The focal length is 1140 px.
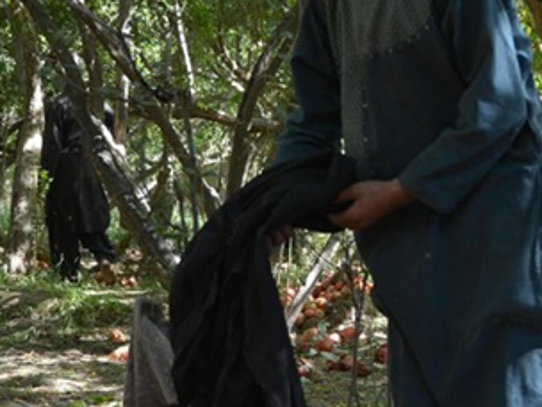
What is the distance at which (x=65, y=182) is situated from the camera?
35.5 feet

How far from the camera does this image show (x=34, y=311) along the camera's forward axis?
303 inches

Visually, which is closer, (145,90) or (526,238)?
(526,238)

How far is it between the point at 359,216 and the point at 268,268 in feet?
0.76

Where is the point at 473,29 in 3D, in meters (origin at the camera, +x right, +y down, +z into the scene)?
(0.42, -0.36, 2.36)

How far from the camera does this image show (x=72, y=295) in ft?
25.5

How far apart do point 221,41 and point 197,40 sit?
1.20 m

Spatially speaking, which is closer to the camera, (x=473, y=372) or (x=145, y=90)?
(x=473, y=372)

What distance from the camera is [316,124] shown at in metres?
2.82

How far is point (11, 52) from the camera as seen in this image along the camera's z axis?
9.62 meters

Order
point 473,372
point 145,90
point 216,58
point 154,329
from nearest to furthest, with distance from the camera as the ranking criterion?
point 473,372
point 154,329
point 145,90
point 216,58

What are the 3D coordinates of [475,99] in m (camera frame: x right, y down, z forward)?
(0.41, -0.21, 2.30)

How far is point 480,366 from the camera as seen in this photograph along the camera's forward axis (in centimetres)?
229

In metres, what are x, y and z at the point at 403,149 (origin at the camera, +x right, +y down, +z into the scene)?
(0.30, -0.12, 2.54)

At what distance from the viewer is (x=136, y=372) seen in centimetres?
301

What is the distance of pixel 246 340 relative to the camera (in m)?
2.51

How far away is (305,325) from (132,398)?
15.6 feet

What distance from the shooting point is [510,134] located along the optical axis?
2.33 m

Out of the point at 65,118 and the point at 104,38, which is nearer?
the point at 104,38

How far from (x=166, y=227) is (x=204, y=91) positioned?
325 inches

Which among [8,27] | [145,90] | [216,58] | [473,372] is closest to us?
[473,372]

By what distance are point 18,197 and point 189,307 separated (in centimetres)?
801

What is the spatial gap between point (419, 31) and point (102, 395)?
11.8 feet
